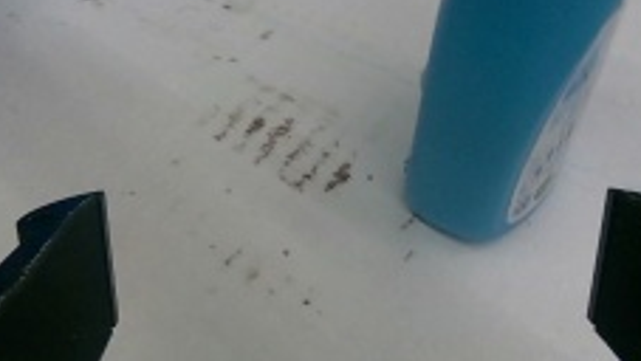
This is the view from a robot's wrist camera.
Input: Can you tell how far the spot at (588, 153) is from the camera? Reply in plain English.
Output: That's 25.6 centimeters.
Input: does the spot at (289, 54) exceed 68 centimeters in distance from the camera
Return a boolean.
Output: False
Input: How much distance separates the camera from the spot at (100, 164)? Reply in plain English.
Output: 25.5 centimeters.
